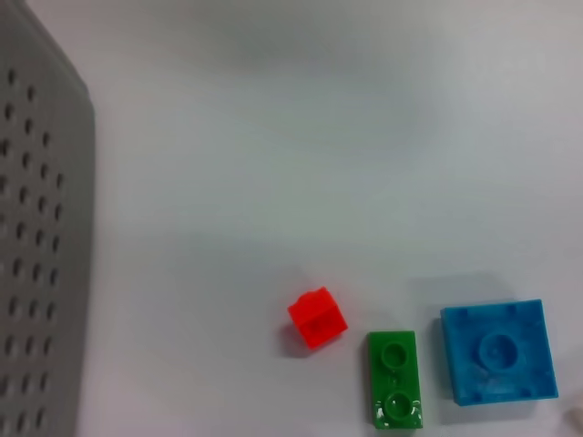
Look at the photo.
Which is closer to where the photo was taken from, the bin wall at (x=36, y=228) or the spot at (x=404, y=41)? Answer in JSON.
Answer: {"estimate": "bin wall at (x=36, y=228)"}
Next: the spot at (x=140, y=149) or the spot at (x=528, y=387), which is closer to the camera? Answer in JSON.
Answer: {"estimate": "spot at (x=528, y=387)"}
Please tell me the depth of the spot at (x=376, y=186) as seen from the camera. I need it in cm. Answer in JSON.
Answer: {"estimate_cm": 20.9}
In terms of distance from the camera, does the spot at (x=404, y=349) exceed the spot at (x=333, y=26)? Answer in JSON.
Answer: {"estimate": false}
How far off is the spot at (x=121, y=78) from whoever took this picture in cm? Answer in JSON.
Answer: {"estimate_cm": 22.4}
